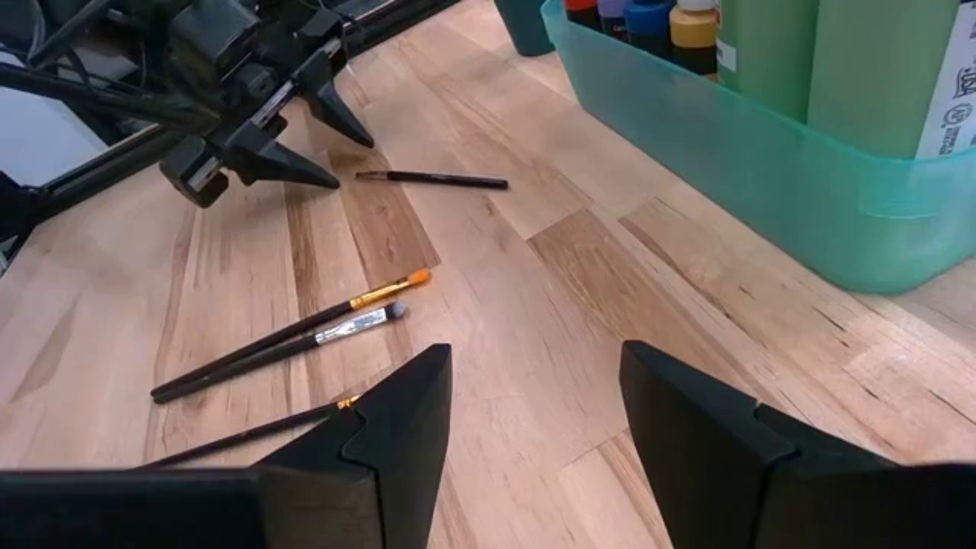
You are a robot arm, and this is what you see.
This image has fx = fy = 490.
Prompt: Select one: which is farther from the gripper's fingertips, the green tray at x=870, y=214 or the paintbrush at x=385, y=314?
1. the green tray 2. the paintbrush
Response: 2.

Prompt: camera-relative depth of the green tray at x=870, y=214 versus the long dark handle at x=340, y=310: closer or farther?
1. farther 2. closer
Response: 2.

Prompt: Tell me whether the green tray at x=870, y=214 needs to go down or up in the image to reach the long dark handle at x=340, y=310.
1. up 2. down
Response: 2.

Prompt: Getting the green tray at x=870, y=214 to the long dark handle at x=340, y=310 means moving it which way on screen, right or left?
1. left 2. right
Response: 1.

